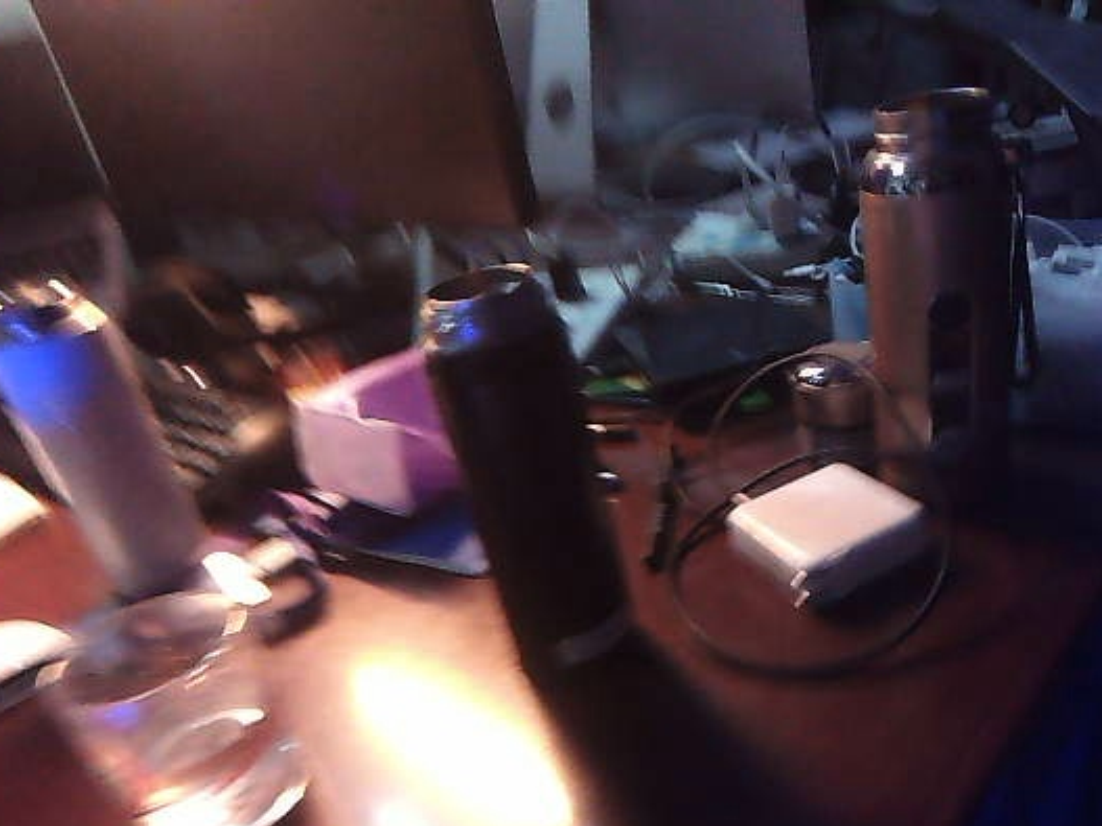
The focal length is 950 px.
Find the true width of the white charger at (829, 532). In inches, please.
~3.5in
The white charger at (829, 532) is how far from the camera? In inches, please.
~19.4in
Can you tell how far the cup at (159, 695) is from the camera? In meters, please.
~0.379m
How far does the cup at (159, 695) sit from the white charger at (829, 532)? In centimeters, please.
~31.4cm
